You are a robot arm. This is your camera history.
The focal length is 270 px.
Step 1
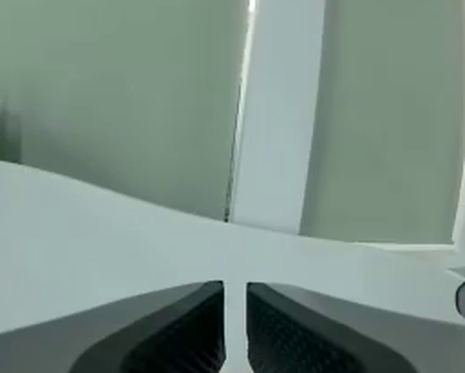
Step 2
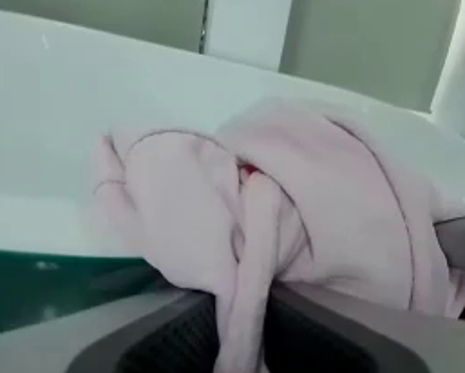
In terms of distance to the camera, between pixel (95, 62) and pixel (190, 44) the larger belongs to pixel (190, 44).
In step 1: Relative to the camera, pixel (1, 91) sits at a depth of 84.3 cm.
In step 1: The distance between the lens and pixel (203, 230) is 76.3 cm.
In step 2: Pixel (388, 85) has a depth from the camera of 94.4 cm.
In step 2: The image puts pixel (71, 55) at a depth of 55.5 cm.
